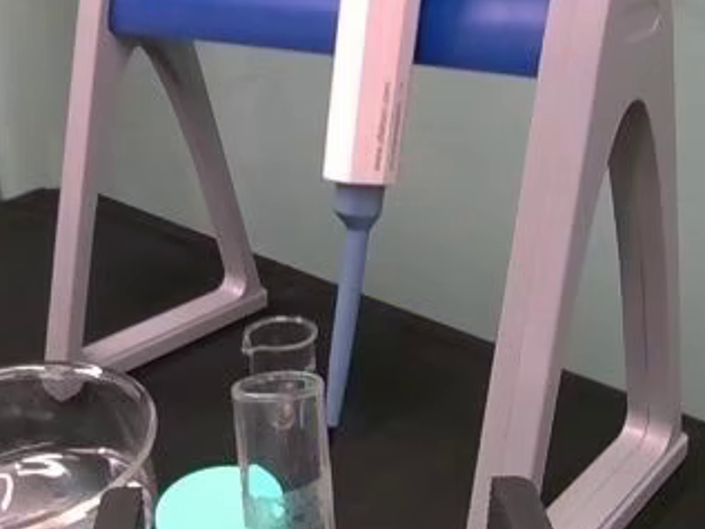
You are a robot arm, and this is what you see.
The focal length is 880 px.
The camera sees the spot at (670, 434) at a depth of 17 inches.
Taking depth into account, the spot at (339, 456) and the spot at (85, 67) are 10 inches apart.
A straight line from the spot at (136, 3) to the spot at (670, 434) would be 13 inches long.
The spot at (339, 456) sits 18 inches from the camera.
